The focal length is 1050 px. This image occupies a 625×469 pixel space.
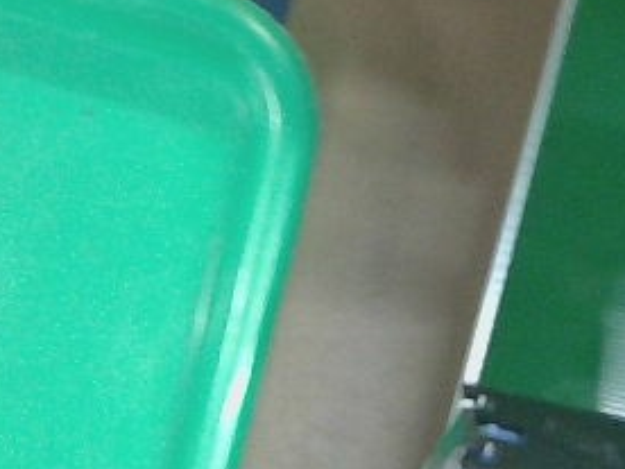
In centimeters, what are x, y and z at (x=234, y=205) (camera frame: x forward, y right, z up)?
(25.4, -1.8, 0.7)

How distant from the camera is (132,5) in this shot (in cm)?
24.2

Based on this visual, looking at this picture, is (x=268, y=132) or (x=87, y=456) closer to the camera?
(x=268, y=132)

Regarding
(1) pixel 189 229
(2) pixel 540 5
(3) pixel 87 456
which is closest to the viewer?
(2) pixel 540 5

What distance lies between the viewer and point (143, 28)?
24.8 centimetres

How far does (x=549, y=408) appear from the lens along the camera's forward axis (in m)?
0.148

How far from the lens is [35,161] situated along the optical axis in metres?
0.262

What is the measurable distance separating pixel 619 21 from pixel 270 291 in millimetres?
106

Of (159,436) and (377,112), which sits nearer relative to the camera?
(377,112)

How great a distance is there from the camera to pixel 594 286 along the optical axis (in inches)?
7.92

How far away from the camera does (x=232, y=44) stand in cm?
23.7

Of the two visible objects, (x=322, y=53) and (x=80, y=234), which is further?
(x=80, y=234)

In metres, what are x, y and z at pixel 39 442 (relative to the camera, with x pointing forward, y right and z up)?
(0.280, -0.068, -0.053)

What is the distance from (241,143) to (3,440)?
0.101m

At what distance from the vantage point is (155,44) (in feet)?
0.819

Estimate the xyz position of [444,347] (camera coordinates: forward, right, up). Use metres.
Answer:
(0.253, 0.032, -0.027)

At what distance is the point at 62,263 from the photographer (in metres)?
0.267

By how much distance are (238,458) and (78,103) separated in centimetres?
9.4

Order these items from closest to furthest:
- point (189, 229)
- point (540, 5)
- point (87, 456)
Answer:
point (540, 5), point (189, 229), point (87, 456)

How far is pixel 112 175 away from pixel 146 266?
0.076ft

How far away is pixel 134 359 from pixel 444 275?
0.080 metres

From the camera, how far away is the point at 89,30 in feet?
0.825

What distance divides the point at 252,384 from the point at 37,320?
0.185 feet
